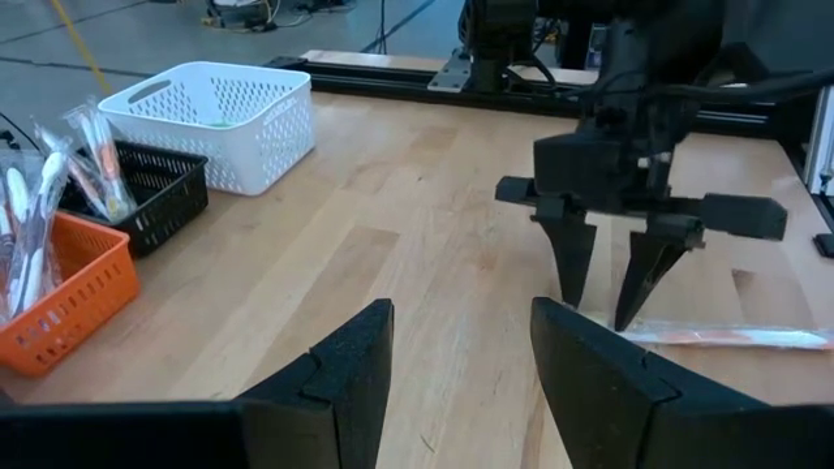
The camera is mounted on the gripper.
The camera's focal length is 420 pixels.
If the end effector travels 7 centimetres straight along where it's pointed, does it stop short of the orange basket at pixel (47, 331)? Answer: yes
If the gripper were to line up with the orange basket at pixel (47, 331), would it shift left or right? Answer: left
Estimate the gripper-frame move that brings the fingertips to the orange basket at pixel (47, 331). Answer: 26.7 centimetres to the left; 10.2 centimetres down; 15.0 centimetres forward
